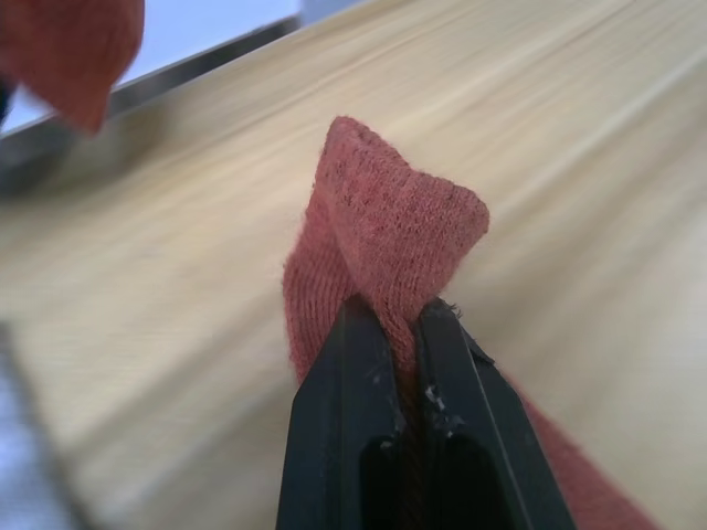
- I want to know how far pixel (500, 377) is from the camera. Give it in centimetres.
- 7.0 centimetres
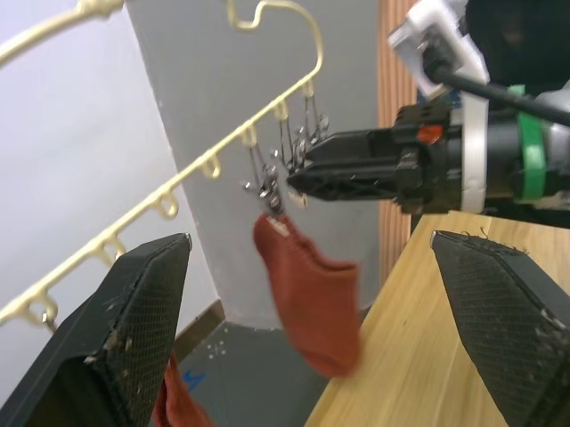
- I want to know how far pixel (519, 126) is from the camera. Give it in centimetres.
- 16.9 centimetres
